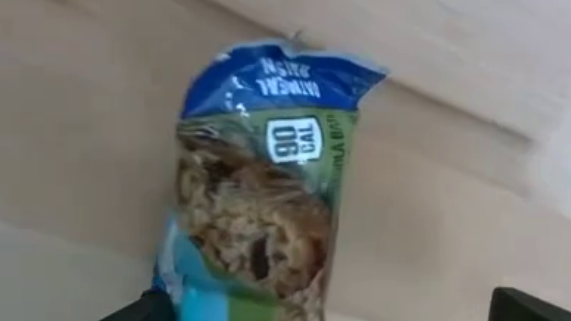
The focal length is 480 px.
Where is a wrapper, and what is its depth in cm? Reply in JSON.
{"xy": [268, 120], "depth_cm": 8.3}
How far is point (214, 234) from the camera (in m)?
0.087
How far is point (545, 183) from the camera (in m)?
0.116
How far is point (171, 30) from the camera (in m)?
0.088
